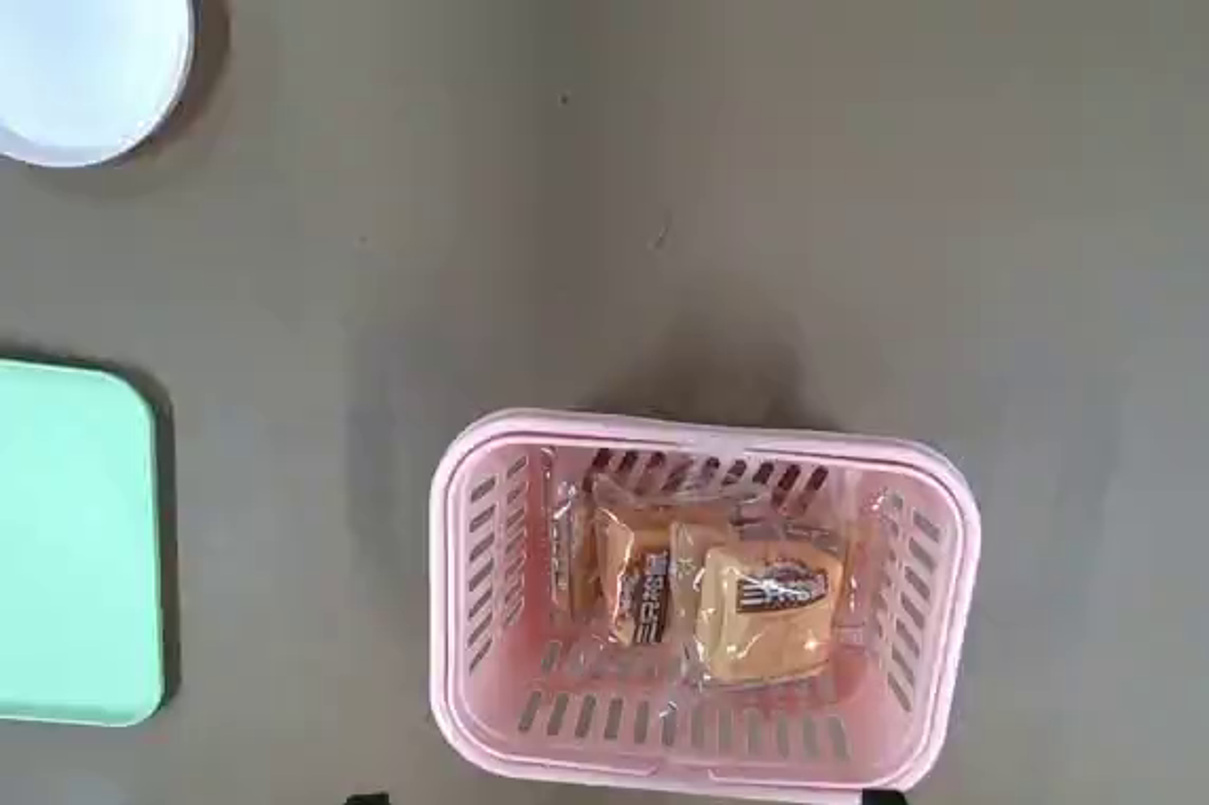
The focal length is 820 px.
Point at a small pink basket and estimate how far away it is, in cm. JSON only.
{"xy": [698, 742], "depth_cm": 46.5}
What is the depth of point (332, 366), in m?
0.545
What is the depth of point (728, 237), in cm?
51.3
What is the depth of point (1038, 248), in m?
0.506
